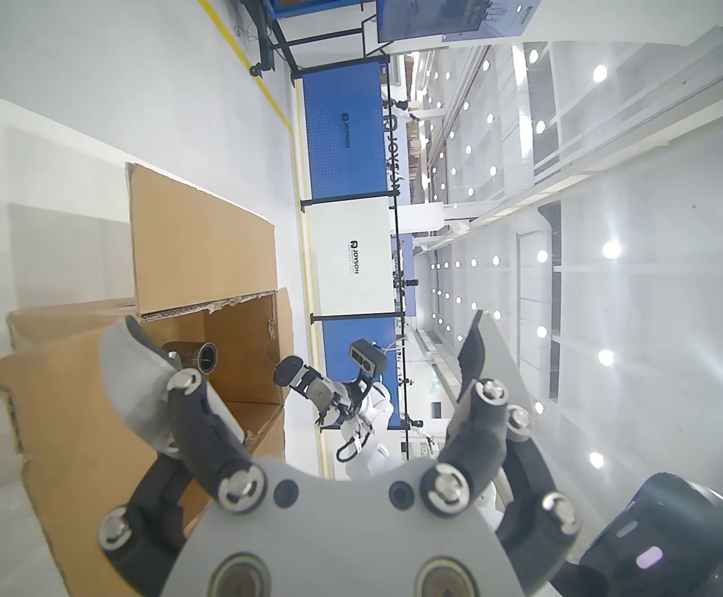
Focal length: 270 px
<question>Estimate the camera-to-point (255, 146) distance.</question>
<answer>2.11 metres</answer>
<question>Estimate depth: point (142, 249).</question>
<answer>0.20 metres</answer>
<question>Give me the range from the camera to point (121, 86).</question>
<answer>0.98 metres</answer>
